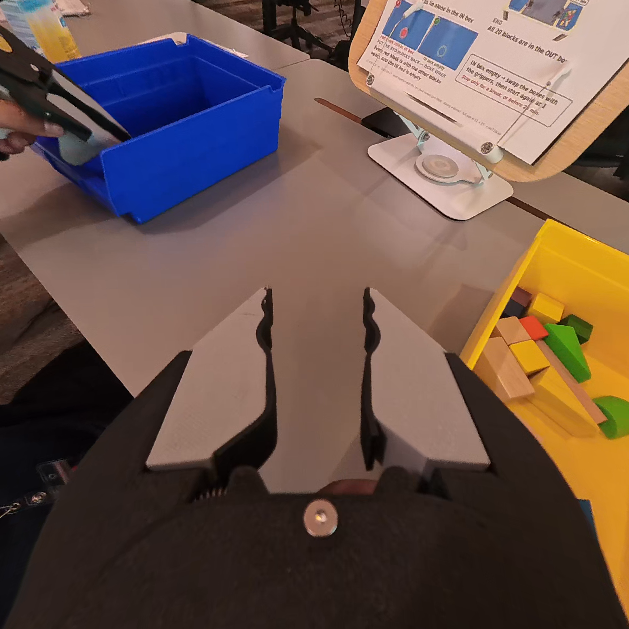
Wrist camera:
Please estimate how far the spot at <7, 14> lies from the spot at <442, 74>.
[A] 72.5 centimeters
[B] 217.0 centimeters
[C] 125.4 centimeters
A
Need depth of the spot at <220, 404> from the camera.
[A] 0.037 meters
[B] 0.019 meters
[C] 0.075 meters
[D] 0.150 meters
C
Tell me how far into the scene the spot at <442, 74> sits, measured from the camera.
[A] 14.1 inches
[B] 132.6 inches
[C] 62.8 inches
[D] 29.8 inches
A
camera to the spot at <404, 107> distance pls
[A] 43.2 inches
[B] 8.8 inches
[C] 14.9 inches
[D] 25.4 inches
C
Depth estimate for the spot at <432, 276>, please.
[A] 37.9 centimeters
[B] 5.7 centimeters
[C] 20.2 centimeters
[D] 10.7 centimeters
A
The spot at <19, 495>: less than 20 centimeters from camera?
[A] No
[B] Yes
A
